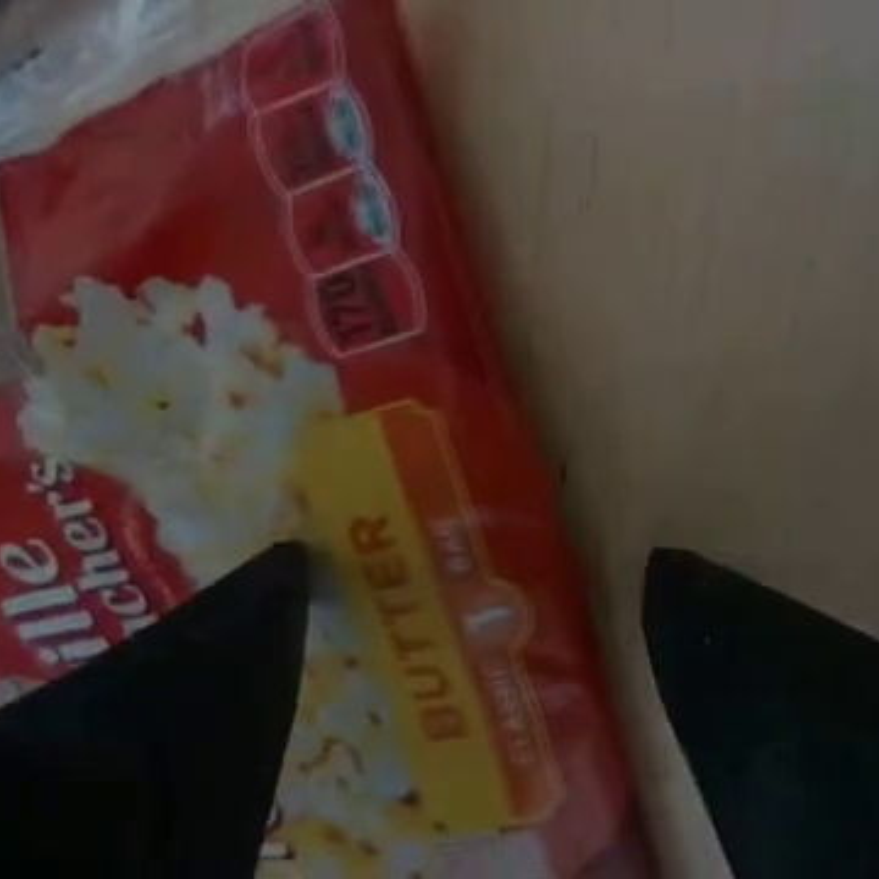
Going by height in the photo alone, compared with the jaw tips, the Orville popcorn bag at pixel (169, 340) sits higher.
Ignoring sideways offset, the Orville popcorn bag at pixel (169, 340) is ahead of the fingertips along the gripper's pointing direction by 1.1 centimeters.
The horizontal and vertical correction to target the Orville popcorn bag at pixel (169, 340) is 4.4 centimeters to the left and 3.2 centimeters up.
